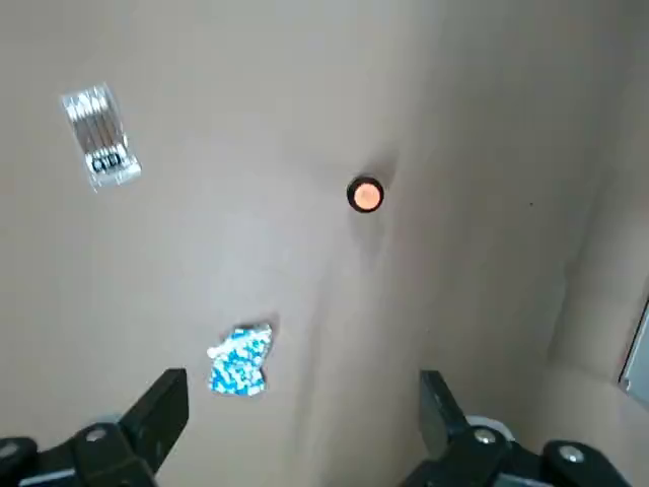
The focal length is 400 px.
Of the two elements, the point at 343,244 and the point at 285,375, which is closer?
the point at 343,244

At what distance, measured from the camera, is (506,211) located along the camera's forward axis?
0.546 m

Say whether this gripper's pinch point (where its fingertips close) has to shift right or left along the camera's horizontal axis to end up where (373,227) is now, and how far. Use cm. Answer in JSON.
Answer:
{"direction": "right", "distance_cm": 7.5}

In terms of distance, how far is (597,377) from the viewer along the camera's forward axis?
1.934 ft

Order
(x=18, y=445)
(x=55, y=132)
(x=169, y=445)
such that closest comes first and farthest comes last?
(x=18, y=445), (x=169, y=445), (x=55, y=132)

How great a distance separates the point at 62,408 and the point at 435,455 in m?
0.707

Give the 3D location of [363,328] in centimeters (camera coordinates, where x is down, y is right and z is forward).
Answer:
(11.7, 5.5, 58.4)

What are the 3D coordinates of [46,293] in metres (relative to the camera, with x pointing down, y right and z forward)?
(0.067, -0.421, 0.586)

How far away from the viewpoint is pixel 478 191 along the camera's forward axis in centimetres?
54.2

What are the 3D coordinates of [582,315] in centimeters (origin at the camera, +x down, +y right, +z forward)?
(9.7, 37.6, 57.3)

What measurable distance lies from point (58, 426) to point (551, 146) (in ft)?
2.809

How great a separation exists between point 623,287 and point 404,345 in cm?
32.6

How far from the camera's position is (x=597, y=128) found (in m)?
0.523

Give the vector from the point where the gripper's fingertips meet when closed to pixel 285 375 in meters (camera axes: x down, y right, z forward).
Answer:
(0.143, -0.054, 0.445)

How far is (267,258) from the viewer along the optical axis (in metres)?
0.567

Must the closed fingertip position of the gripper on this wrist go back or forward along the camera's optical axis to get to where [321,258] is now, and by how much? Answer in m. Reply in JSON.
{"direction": "forward", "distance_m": 0.409}

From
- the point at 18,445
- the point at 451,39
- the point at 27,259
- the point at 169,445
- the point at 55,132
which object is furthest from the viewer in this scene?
the point at 27,259

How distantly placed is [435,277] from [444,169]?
152 millimetres

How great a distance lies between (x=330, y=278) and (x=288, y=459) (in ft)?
1.011

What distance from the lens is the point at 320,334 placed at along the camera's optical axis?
587mm

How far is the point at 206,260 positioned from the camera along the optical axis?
57.0 centimetres

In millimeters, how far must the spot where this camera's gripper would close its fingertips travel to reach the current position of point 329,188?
413

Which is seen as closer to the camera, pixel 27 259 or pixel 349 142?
pixel 349 142

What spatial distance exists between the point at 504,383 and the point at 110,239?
0.625 m

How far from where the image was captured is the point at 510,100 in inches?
20.40

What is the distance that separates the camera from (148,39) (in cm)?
51.6
